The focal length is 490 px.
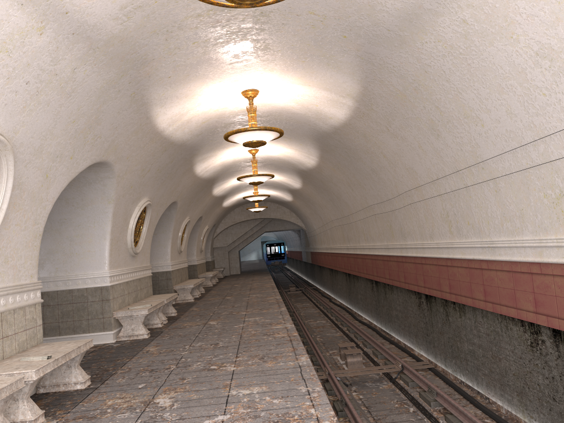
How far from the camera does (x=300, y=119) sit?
974 centimetres

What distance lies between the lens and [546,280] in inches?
200

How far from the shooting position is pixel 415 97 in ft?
20.7

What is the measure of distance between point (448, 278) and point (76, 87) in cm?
596

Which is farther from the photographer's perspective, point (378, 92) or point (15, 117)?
point (378, 92)

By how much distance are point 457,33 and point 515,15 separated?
737 mm

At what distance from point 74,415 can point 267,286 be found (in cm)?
1351

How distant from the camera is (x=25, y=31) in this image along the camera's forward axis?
394cm

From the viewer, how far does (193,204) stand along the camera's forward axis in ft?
52.2

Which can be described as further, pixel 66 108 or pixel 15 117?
pixel 66 108

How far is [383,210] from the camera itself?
10.9 m

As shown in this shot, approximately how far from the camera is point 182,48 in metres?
5.92

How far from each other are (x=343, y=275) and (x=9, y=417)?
1461 cm

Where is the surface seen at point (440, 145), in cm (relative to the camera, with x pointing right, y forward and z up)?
(216, 667, 91)

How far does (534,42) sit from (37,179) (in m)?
5.12

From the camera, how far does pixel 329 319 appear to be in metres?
16.3

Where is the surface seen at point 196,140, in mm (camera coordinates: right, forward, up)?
(-1764, 10126, 1467)

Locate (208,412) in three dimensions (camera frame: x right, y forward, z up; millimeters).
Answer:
(-639, 4243, -1749)

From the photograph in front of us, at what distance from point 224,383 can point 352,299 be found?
1211 cm

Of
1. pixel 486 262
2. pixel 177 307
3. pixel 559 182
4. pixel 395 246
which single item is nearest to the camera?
pixel 559 182

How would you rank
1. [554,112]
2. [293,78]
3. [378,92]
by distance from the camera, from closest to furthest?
1. [554,112]
2. [378,92]
3. [293,78]

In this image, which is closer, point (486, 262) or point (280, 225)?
point (486, 262)

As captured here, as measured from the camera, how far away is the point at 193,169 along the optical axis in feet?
40.1
